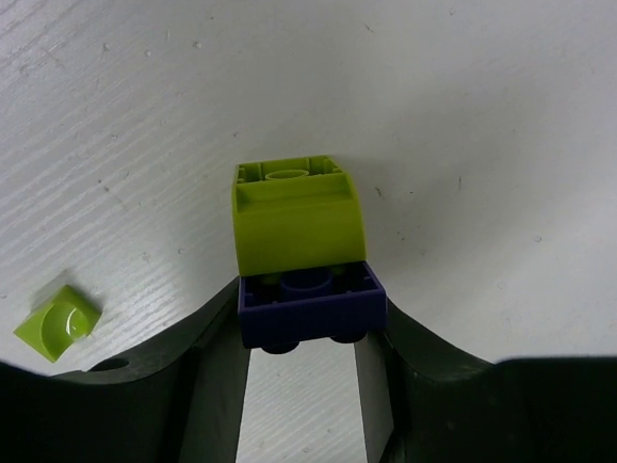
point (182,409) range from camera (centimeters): 6.8
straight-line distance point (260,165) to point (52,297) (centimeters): 8.1
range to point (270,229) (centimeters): 10.5
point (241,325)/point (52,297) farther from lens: point (52,297)
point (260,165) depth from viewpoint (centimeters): 13.6
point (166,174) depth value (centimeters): 13.6
